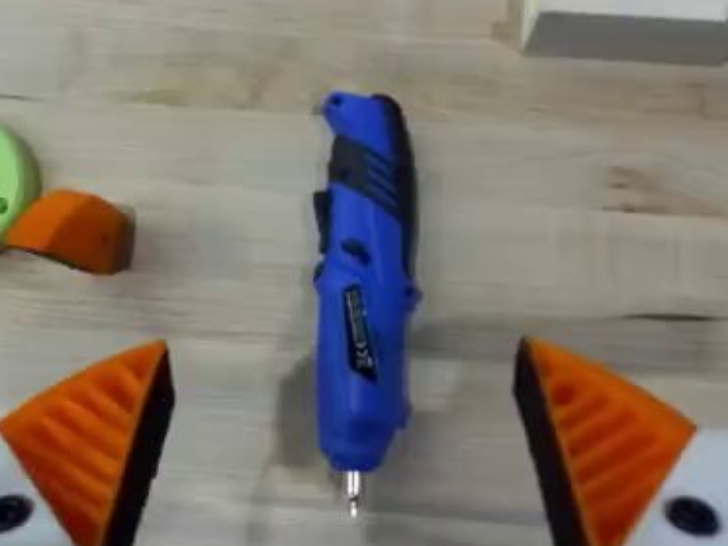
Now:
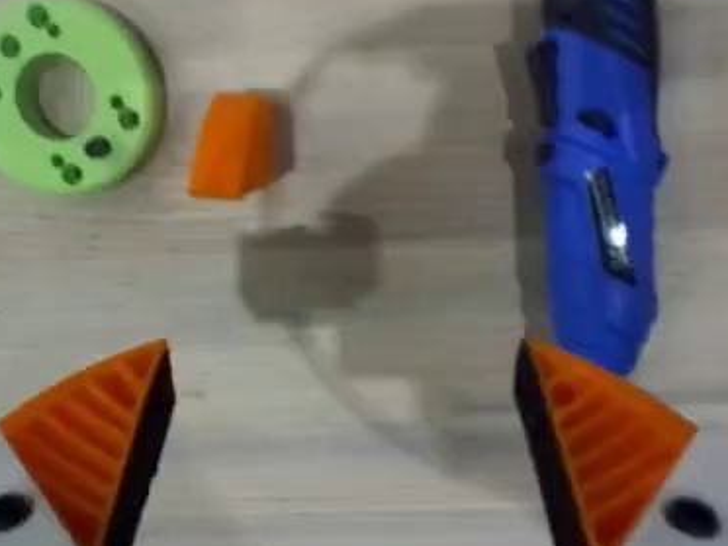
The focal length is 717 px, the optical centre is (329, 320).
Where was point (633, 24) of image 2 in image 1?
[389, 186]
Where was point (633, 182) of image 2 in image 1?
[383, 303]
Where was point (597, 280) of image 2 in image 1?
[345, 376]
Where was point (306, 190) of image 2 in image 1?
[135, 287]
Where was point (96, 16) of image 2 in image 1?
out of view
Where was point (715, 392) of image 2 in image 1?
[468, 512]
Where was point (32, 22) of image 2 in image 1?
out of view
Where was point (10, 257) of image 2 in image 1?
out of view
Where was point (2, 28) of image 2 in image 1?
out of view
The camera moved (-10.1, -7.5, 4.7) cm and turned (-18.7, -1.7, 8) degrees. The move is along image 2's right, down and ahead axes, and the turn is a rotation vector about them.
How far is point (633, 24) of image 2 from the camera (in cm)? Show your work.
Match in image 1: (389, 186)
Lens distortion: small
With the camera's turn undone = (389, 186) rotated by (18.7, 1.7, -8) degrees = (380, -92)
Disparity in x = 380 - 633 = -253 px
Pixels from centre = 380 - 329 = 51 px
Depth = (focal length * move right - pixels from centre * move ahead) / disparity = (717 * (-10.1) - 51 * 4.7) / (-253) = (-7241.7 - 239.7) / (-253) = -7481.4 / (-253) = 29.6 cm
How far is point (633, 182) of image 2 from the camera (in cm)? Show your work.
Match in image 1: (383, 303)
Lens distortion: small
With the camera's turn undone = (383, 303) rotated by (18.7, 1.7, -8) degrees = (389, 49)
Disparity in x = 389 - 633 = -244 px
Pixels from centre = 389 - 329 = 60 px
Depth = (focal length * move right - pixels from centre * move ahead) / disparity = (717 * (-10.1) - 60 * 4.7) / (-244) = (-7241.7 - 282) / (-244) = -7523.7 / (-244) = 30.8 cm
